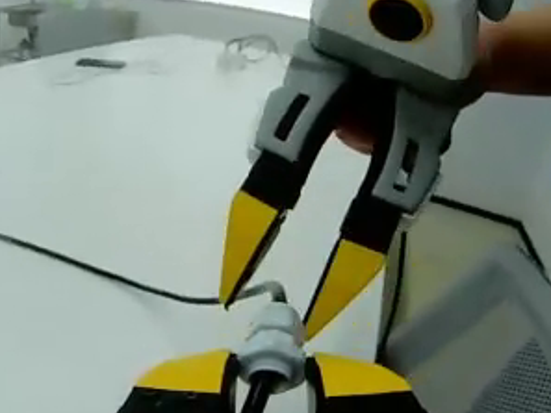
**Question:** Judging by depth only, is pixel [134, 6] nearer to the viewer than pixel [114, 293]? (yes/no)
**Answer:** no

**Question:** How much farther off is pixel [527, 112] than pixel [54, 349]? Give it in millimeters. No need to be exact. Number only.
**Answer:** 1715

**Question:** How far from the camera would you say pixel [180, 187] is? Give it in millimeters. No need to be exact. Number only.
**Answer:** 573

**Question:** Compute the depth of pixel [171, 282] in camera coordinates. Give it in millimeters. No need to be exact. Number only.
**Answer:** 402

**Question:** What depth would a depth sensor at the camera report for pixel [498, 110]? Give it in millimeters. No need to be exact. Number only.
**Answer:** 2083

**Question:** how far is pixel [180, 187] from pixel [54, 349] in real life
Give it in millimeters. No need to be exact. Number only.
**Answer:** 327

